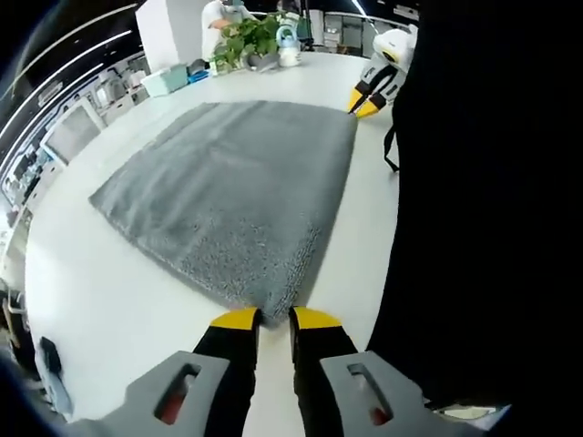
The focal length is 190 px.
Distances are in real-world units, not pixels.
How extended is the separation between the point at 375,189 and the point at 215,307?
18.6cm

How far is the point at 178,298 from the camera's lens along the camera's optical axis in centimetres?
13.1

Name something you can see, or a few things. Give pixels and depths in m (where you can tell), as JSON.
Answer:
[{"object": "grey towel", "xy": [232, 187], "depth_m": 0.190}, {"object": "white table", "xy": [100, 292]}, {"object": "teal bin", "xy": [166, 79], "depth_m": 0.559}, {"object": "potted plant", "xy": [246, 39]}]

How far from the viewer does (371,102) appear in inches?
9.67

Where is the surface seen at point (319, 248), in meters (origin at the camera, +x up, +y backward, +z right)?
(-0.022, -0.149, 0.029)

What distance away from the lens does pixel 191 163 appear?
224 millimetres

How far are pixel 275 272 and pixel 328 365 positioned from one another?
90 mm

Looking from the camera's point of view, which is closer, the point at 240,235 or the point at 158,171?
the point at 240,235

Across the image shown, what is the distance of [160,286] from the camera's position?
0.137 metres

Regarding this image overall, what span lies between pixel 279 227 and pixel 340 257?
0.182 ft

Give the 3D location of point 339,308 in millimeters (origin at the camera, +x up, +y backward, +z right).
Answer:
(-61, -122, 41)

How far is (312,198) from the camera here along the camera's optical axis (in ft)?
0.575

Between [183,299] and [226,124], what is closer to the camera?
[183,299]

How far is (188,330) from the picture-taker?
0.117 metres

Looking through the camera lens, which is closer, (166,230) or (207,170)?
(166,230)

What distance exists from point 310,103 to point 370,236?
30.0cm

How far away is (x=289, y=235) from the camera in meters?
0.155

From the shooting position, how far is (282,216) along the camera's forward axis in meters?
0.166
